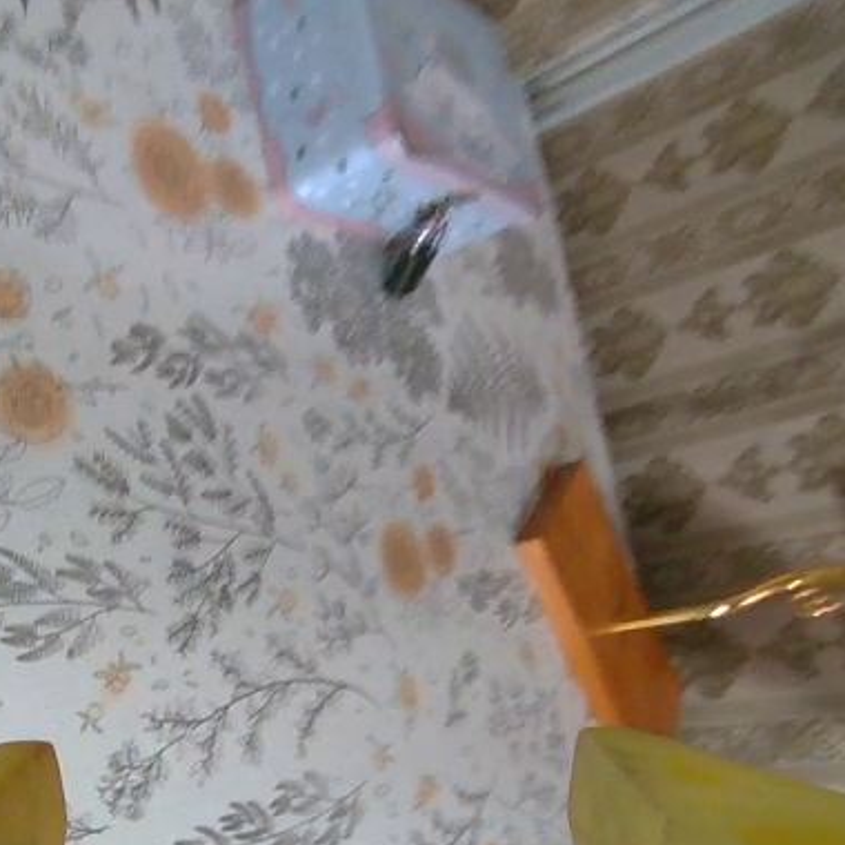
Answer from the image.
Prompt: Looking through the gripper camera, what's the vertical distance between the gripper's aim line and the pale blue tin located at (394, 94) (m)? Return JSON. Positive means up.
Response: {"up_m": 0.050}

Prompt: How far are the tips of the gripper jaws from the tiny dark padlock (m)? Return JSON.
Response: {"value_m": 0.430}

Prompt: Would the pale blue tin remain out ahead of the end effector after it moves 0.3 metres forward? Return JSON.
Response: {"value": true}

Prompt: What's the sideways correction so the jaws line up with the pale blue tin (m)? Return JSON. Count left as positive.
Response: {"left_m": -0.041}

